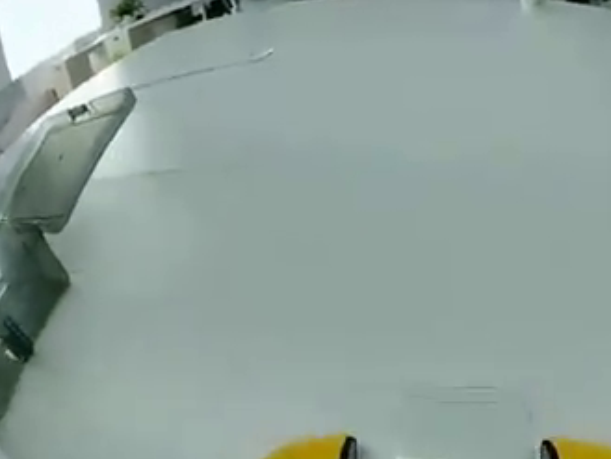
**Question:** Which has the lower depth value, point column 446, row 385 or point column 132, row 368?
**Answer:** point column 446, row 385

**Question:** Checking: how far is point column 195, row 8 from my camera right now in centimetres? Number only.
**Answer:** 378.0

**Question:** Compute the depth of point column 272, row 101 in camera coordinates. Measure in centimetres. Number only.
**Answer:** 36.8

